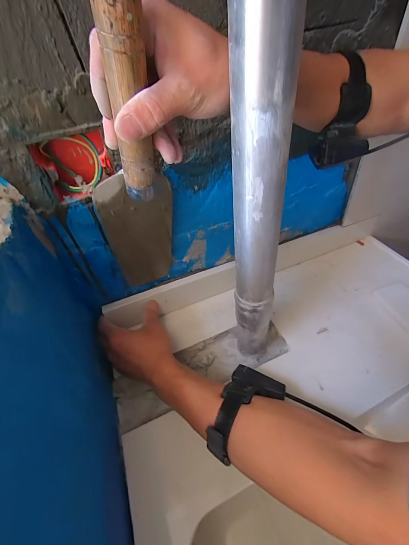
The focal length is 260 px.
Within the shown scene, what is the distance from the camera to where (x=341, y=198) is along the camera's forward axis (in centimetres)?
49.9

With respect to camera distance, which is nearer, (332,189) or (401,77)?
(401,77)

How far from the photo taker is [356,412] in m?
0.349

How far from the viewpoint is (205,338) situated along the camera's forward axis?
45.9 centimetres

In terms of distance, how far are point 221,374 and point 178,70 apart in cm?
40.9

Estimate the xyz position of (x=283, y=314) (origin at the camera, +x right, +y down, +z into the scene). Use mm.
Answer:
(150, 76, 471)

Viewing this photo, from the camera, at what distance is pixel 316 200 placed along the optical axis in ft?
1.577

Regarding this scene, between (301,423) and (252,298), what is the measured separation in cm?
14.1

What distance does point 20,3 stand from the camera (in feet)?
0.707

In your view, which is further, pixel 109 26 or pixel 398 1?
pixel 398 1

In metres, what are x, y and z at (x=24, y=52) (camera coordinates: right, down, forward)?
(-0.162, -0.201, 0.234)

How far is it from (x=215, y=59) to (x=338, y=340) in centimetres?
43.1

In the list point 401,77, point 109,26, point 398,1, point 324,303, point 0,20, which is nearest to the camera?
point 109,26

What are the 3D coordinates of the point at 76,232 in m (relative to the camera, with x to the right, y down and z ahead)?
(-0.171, -0.056, 0.363)

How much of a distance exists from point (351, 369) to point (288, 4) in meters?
0.442

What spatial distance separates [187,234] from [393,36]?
0.409 m

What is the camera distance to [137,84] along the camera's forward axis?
0.177m

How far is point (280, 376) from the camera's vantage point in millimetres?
396

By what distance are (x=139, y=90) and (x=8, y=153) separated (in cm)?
18.6

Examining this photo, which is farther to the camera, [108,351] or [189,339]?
[189,339]

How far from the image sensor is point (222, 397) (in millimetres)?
298

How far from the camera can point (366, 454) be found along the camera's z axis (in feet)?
0.700

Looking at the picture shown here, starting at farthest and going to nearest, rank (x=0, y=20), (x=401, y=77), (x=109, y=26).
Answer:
(x=401, y=77) > (x=0, y=20) > (x=109, y=26)
